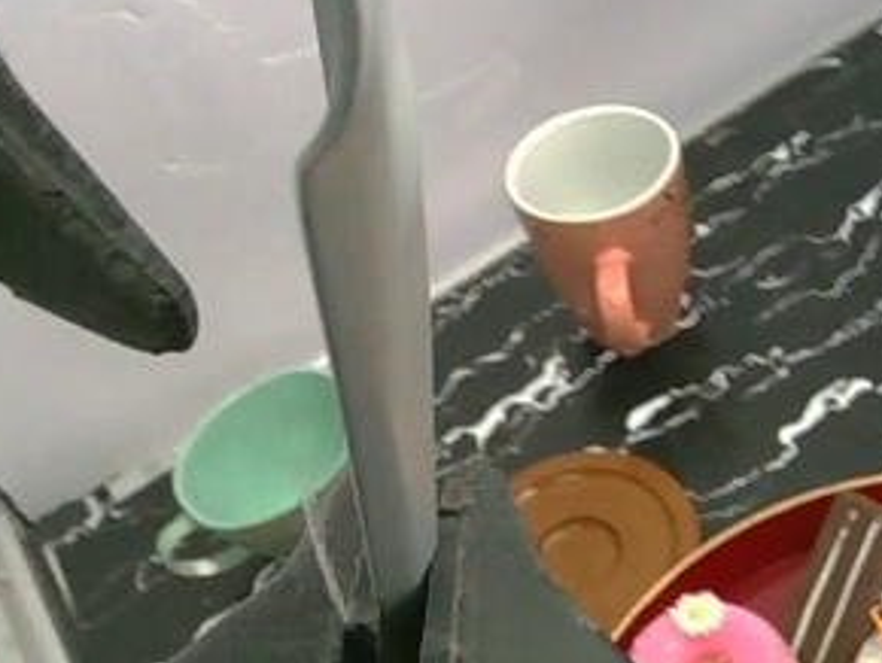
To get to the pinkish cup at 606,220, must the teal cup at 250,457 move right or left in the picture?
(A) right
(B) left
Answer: (A) right
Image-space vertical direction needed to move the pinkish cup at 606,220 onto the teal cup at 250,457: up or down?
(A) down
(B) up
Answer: (A) down
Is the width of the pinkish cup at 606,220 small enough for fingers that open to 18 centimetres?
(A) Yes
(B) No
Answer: (A) Yes
